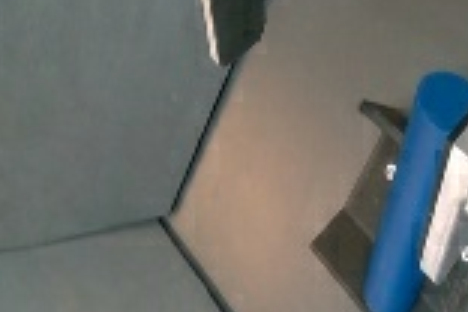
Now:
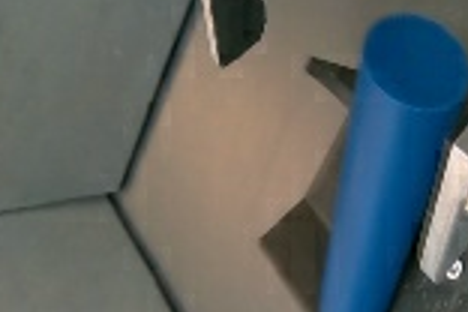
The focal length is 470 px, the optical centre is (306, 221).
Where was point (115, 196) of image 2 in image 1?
[165, 219]
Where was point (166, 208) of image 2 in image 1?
[214, 225]
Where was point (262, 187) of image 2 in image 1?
[304, 202]
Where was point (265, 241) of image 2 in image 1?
[315, 244]
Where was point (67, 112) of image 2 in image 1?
[128, 148]
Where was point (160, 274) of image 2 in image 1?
[209, 283]
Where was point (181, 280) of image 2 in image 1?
[230, 286]
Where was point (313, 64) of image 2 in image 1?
[364, 105]
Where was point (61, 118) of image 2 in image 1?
[122, 153]
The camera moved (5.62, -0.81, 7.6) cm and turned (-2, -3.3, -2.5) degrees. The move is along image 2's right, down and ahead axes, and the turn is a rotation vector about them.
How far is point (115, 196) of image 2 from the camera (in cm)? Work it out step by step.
Match in image 1: (165, 219)
Lens distortion: small, but non-square pixels can throw off triangulation
Depth by eye ≈ 44.7 cm
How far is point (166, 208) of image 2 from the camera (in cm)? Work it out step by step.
Match in image 1: (214, 225)
Lens distortion: small
Corrected for the turn = (214, 225) rotated by (2, 3.3, 2.5) degrees = (242, 205)
Disparity in x = 242 - 166 = 76 px
Pixels from centre = 242 - 306 = -64 px
Depth = (focal length · move right - pixels from centre · move ahead) / disparity = (470 · 5.62 - (-64) · 7.6) / 76 = (2641.4 - (-486.4)) / 76 = 3127.8 / 76 = 41.2 cm
